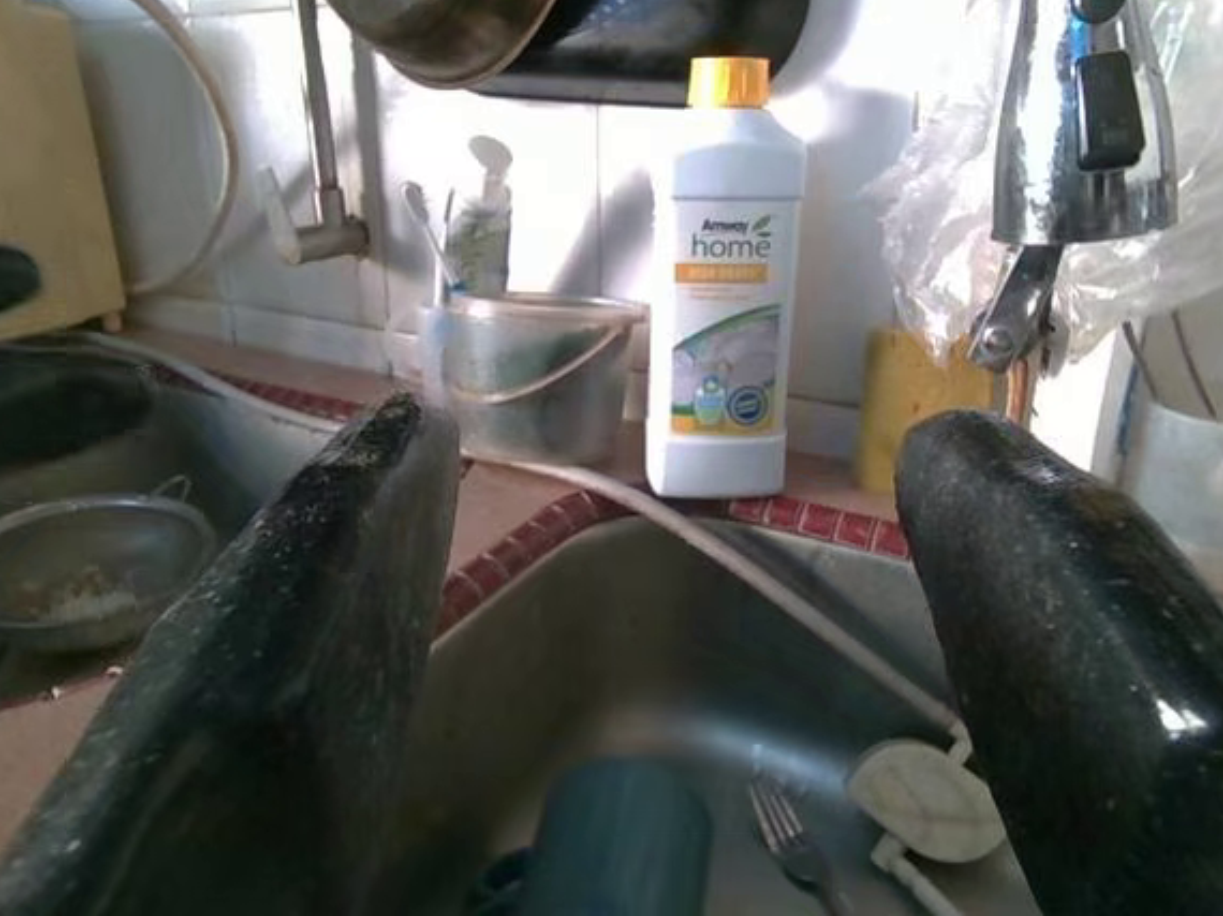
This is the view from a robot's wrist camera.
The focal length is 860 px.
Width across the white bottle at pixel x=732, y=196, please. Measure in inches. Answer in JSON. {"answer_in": 2.8}
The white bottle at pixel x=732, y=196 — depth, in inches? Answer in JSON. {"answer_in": 16.8}
